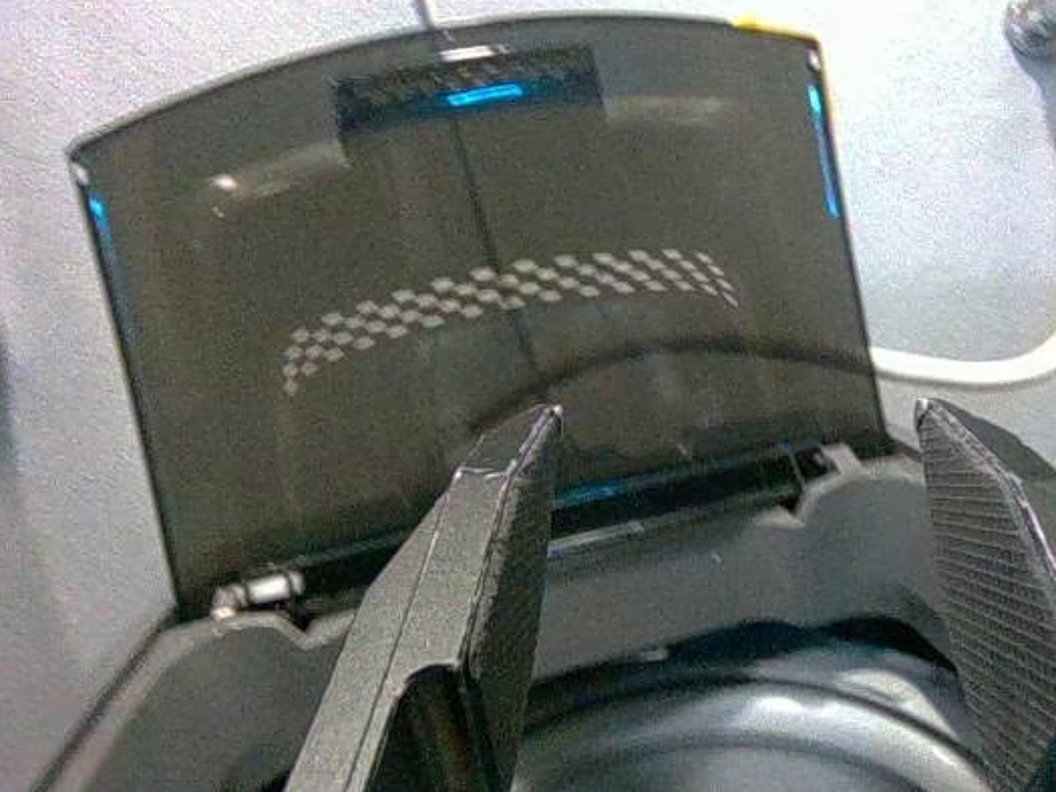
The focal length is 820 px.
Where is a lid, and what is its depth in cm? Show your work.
Location: (375, 248)
Opposite edges: (126, 363), (836, 193)
Size in the image = √((836 − 126)² + (363 − 193)²) = 730 px
Real size ≈ 42.8 cm
Depth = focal length × real size ÷ size in the image = 820 × 42.8 ÷ 730 = 48.1 cm
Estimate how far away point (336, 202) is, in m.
0.470
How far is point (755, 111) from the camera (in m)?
0.506
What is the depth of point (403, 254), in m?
0.479
